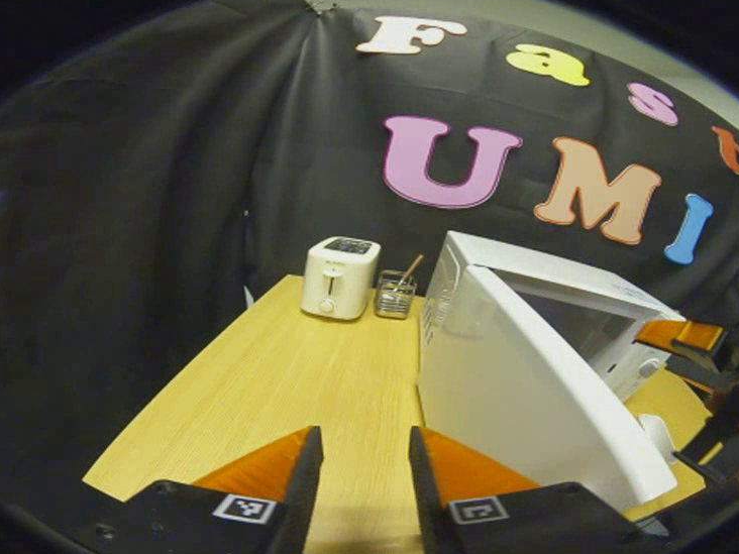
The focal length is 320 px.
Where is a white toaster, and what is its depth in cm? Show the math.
Location: (340, 277)
Endpoints: (304, 272), (370, 283)
Size in pixels = sqrt((370 - 304)^2 + (283 - 272)^2) = 67 px
Actual size: about 12.5 cm
Distance from the camera = focal length * actual size / size in pixels = 320 * 12.5 / 67 = 59.7 cm
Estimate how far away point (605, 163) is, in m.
0.563
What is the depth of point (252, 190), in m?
0.701
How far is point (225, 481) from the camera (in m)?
0.088
